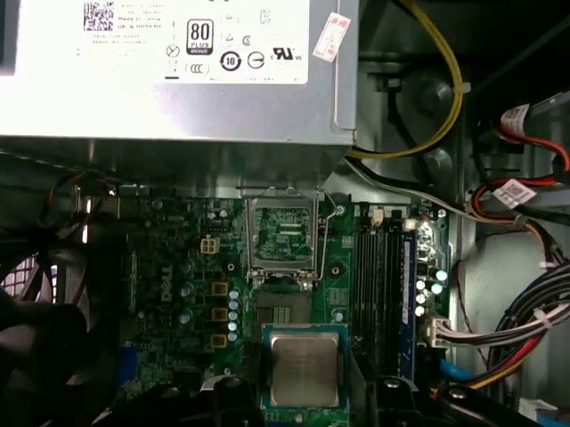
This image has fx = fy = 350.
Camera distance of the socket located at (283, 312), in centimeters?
25.1

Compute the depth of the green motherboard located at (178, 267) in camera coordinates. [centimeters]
25.5

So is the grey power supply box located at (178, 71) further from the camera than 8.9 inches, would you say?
no

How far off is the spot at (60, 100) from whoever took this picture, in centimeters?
11.5

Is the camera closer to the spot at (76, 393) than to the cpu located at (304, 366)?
no

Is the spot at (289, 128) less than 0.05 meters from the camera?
no

